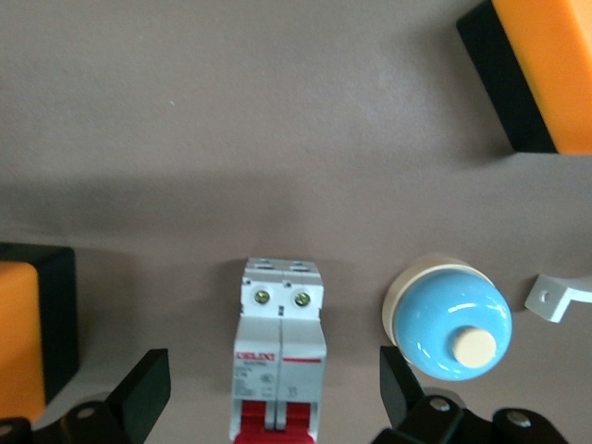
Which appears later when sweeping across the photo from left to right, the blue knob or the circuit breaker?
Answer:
the blue knob
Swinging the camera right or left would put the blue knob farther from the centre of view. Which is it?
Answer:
left
